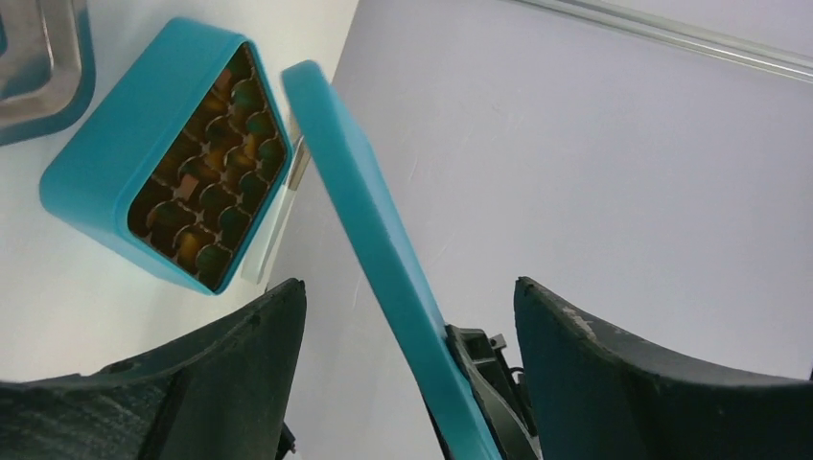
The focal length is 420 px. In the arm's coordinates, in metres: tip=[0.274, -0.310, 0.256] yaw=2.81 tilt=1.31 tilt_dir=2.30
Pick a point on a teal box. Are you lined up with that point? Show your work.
Teal box: pixel (162, 181)
Spot straight below the gripper: left of the picture
Offset right in the picture: about 0.030 m
Offset up in the picture: about -0.141 m
Picture right, in the arm's axes = (cos(yaw), sin(yaw)) = (cos(2.81), sin(2.81)) = (-0.946, 0.326)
Picture up, in the arm's axes = (-sin(yaw), cos(yaw)) = (-0.326, -0.946)
Move = offset right * picture right + offset up * picture up = 0.030 * (-0.946, 0.326) + (-0.141) * (-0.326, -0.946) = (0.018, 0.143) m
Goal = tip + move = (0.274, -0.310) + (0.018, 0.143) = (0.292, -0.167) m
Length of the move = sqrt(0.018^2 + 0.143^2) = 0.144 m
Lined up (within 0.02 m)? 0.144 >= 0.02, so no
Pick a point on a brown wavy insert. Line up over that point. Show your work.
Brown wavy insert: pixel (201, 195)
Spot straight below the gripper: left of the picture
Offset right in the picture: about 0.034 m
Offset up in the picture: about -0.195 m
Picture right, in the arm's axes = (cos(yaw), sin(yaw)) = (cos(2.81), sin(2.81)) = (-0.946, 0.326)
Picture up, in the arm's axes = (-sin(yaw), cos(yaw)) = (-0.326, -0.946)
Move = offset right * picture right + offset up * picture up = 0.034 * (-0.946, 0.326) + (-0.195) * (-0.326, -0.946) = (0.031, 0.196) m
Goal = tip + move = (0.274, -0.310) + (0.031, 0.196) = (0.305, -0.114) m
Length of the move = sqrt(0.031^2 + 0.196^2) = 0.198 m
Lined up already (within 0.02 m)? 0.198 >= 0.02, so no
